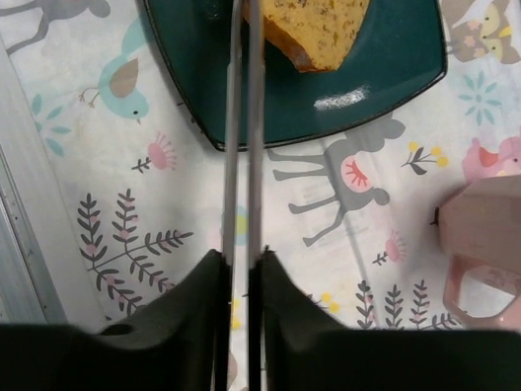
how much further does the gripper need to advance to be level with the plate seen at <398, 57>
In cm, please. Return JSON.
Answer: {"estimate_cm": 16.0}
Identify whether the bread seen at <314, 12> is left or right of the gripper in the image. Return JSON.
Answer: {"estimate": "right"}
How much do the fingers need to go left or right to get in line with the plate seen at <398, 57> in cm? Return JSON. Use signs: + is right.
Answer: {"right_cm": 9.7}
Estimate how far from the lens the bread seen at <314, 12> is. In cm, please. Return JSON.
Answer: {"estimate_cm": 20.7}
